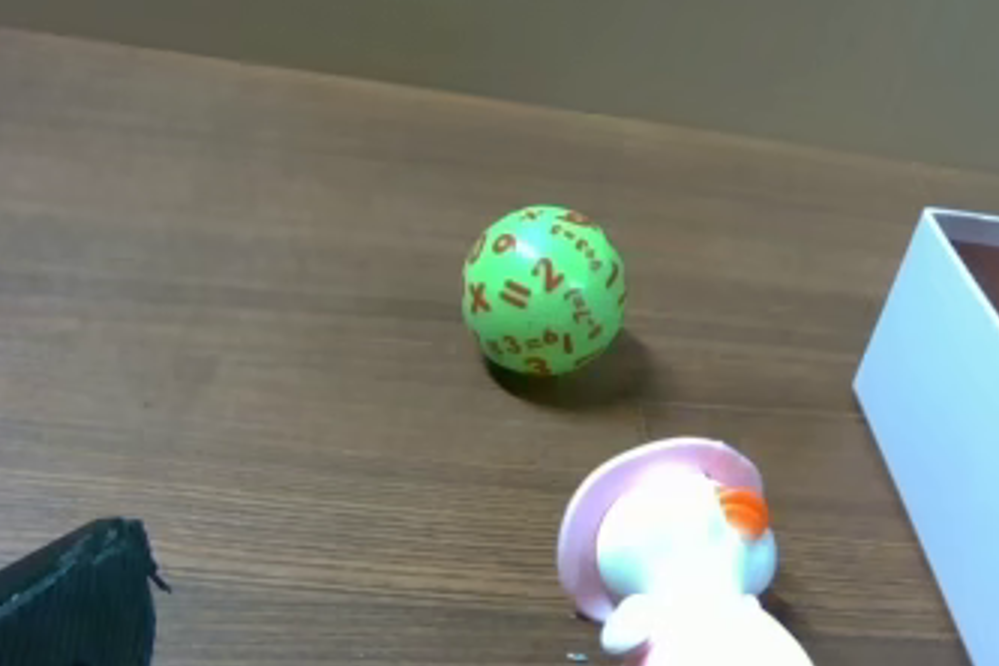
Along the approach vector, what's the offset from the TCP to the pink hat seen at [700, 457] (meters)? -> 0.163 m more.
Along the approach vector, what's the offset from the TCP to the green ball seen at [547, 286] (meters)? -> 0.236 m more.
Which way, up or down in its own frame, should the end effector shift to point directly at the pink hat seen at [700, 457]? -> To aim directly at the pink hat seen at [700, 457], the end effector must shift, in its own frame, down.
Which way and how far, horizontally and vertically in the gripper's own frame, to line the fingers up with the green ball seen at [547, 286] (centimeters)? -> Move the gripper 2.9 cm to the left and 10.3 cm down.
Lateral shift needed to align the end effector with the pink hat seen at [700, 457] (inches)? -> Around 0.9 in to the right.
